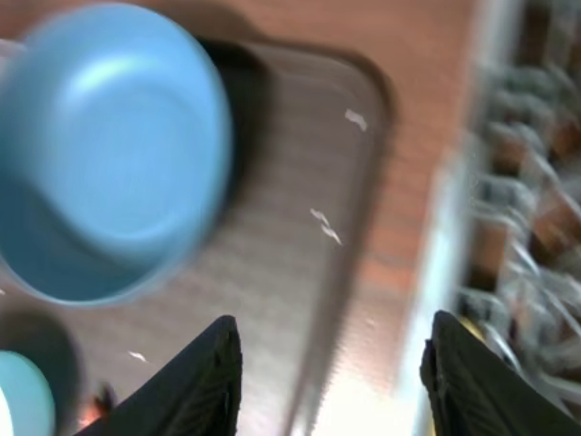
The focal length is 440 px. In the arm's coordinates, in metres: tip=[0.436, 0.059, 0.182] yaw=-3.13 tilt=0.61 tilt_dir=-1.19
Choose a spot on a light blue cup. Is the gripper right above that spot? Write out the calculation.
Light blue cup: pixel (106, 150)
Going straight down, the gripper lands at: (400, 287)
Error right in the picture: about -0.225 m
Error up in the picture: about 0.098 m
Picture right, in the arm's axes = (cos(yaw), sin(yaw)) = (cos(-3.13), sin(-3.13)) = (-1.000, -0.012)
Picture up, in the arm's axes = (-sin(yaw), cos(yaw)) = (0.012, -1.000)
Move = error right * picture right + error up * picture up = -0.225 * (-1.000, -0.012) + 0.098 * (0.012, -1.000) = (0.226, -0.095) m
Target = tip + move = (0.436, 0.059) + (0.226, -0.095) = (0.662, -0.036) m
Length of the move = sqrt(0.226^2 + (-0.095)^2) = 0.245 m
Lined up (within 0.02 m)? 0.245 >= 0.02, so no
